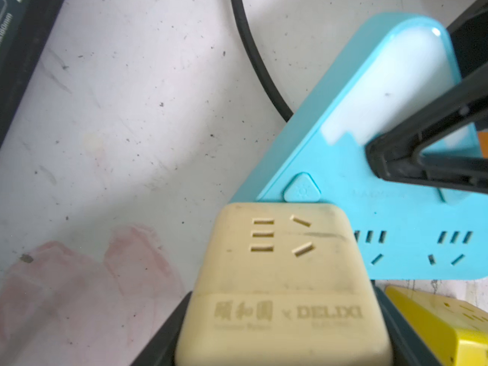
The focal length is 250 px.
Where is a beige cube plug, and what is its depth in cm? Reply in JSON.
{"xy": [283, 329], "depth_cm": 6.4}
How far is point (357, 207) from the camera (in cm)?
11.2
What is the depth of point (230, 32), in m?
0.172
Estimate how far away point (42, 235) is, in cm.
14.4
